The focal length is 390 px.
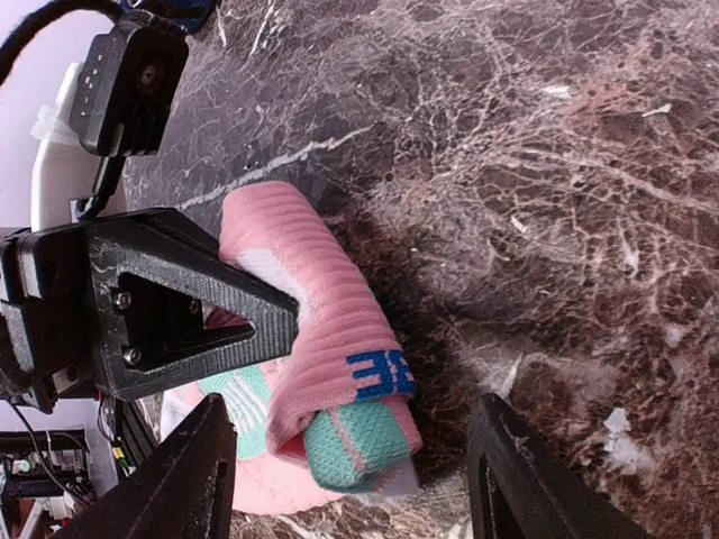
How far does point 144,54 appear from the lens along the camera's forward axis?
10.6cm

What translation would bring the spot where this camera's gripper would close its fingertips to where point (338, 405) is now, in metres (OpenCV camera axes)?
(-0.004, 0.003, 0.010)

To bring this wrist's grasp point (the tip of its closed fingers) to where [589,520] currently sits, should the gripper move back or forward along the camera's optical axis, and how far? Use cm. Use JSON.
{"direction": "back", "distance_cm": 4.4}

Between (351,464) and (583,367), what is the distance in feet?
0.201

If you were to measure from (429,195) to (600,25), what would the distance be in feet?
0.252

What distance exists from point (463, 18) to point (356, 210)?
0.265 ft

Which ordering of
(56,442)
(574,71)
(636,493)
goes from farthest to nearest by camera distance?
(56,442), (574,71), (636,493)

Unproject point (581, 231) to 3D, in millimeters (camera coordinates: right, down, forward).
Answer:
(58, -10, 84)

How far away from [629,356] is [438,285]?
0.058 metres

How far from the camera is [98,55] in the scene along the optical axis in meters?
0.098

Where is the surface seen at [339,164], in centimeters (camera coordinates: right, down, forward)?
(-0.3, -4.2, 14.7)

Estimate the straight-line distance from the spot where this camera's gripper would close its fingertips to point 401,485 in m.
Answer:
0.037

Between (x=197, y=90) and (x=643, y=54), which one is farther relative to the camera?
(x=197, y=90)

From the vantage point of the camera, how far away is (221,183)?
0.708ft

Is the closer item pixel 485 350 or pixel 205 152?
pixel 485 350

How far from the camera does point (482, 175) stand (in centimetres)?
10.5

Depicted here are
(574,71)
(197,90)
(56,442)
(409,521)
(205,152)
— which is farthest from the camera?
(56,442)

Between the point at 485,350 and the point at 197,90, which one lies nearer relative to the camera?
the point at 485,350

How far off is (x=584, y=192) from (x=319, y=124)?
11.2 cm

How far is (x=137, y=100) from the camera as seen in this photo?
11.5 cm

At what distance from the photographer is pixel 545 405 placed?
8.6 centimetres

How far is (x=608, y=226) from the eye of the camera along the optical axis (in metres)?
0.079

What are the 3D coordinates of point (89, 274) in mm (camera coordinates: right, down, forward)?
(-87, 1, 109)

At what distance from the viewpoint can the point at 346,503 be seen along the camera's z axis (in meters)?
0.129

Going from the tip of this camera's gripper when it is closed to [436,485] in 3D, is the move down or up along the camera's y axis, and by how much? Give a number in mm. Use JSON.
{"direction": "down", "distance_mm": 37}

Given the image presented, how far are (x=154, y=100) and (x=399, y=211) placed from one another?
100mm

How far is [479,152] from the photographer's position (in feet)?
0.348
